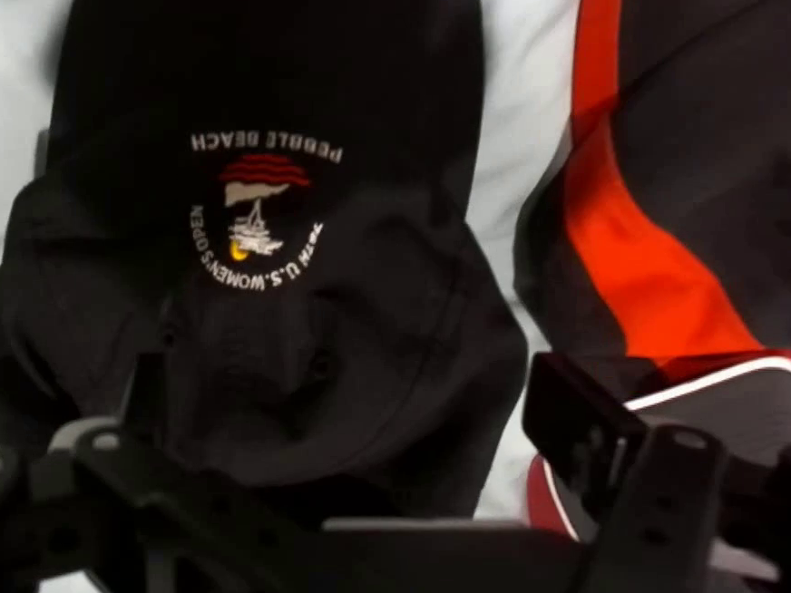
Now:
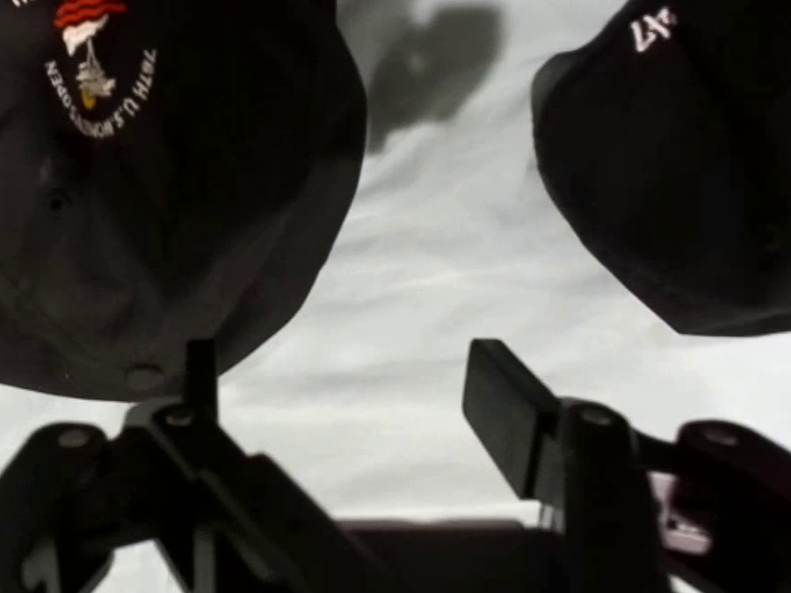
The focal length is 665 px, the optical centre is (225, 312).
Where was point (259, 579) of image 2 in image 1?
on the gripper
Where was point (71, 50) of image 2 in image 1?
moved
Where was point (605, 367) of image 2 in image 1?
hidden
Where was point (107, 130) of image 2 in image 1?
moved
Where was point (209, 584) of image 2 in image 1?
on the gripper
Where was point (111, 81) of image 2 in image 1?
moved
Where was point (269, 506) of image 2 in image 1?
on the gripper
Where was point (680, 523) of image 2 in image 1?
on the gripper
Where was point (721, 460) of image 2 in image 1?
on the gripper
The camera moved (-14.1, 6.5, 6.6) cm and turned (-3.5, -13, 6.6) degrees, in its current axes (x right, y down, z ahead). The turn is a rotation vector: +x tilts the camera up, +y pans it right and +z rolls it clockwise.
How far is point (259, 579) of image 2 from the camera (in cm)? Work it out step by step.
Same point in image 1: it moves with the camera, so can't triangulate
Depth ~ 8.3 cm
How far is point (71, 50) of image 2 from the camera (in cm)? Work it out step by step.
Same point in image 1: it moved, so can't triangulate
Depth ~ 21.2 cm
